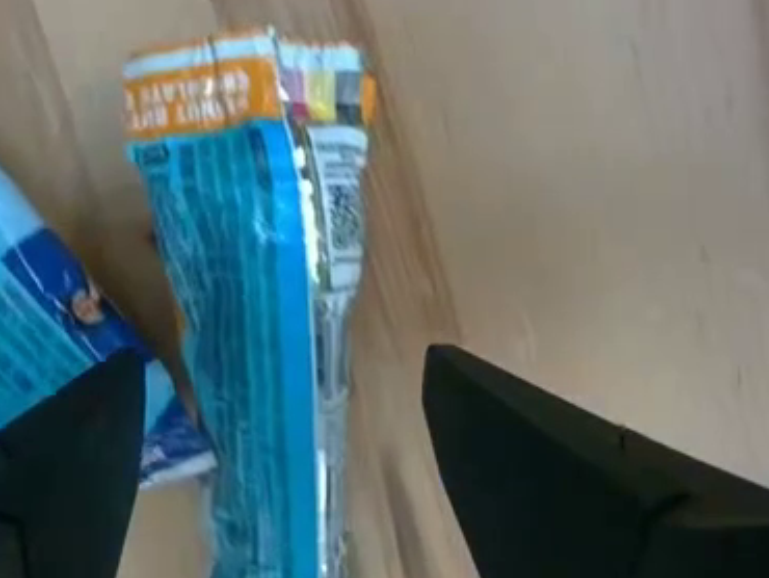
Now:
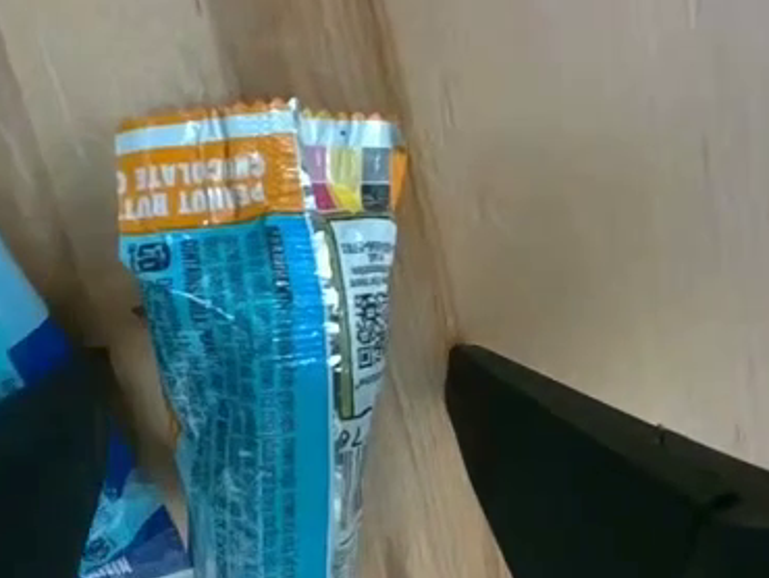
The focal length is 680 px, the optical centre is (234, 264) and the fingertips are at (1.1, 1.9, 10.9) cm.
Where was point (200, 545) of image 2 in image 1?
[206, 422]
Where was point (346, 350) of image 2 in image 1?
[321, 230]
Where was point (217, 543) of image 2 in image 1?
[218, 416]
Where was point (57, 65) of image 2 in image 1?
[78, 23]
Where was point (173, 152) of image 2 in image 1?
[172, 74]
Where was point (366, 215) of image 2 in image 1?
[339, 124]
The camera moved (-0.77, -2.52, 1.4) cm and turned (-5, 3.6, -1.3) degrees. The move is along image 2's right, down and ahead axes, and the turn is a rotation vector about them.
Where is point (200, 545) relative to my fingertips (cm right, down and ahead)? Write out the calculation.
In image 1: (206, 422)
Lens distortion: small
Corrected for the turn = (206, 422) rotated by (5, -3.6, 1.3) degrees = (161, 360)
Parallax in y = 360 − 545 = -185 px
Pixels from centre = 360 − 264 = 96 px
Depth = (focal length × move down − pixels from centre × move ahead) ÷ parallax = (680 × (-2.52) − 96 × 1.4) ÷ (-185) = (-1713.6 − 134.4) ÷ (-185) = -1848 ÷ (-185) = 10.0 cm
Right of the camera = (x − centre x) × depth ÷ focal length = (200 − 234) × 10.0 ÷ 680 = -0.5 cm
Down from the camera = (y − centre y) × depth ÷ focal length = (545 − 264) × 10.0 ÷ 680 = 4.1 cm
Offset = (right, down, depth) − fingertips = (-0.5, 4.1, 10.0) − (1.1, 1.9, 10.9) = (-1.6, 2.2, -0.9) cm
Would closing now pinch that exact spot? no
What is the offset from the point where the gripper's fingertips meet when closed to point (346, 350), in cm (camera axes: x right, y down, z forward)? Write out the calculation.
In image 1: (321, 230)
Lens distortion: small
Corrected for the turn = (321, 230) rotated by (5, -3.6, 1.3) degrees = (280, 172)
Parallax in y = 172 − 350 = -178 px
Pixels from centre = 172 − 264 = -92 px
Depth = (focal length × move down − pixels from centre × move ahead) ÷ parallax = (680 × (-2.52) − (-92) × 1.4) ÷ (-178) = (-1713.6 − (-128.8)) ÷ (-178) = -1584.8 ÷ (-178) = 8.9 cm
Right of the camera = (x − centre x) × depth ÷ focal length = (346 − 234) × 8.9 ÷ 680 = 1.5 cm
Down from the camera = (y − centre y) × depth ÷ focal length = (350 − 264) × 8.9 ÷ 680 = 1.1 cm
Offset = (right, down, depth) − fingertips = (1.5, 1.1, 8.9) − (1.1, 1.9, 10.9) = (0.4, -0.8, -2.0) cm
Would closing now pinch that exact spot? maybe
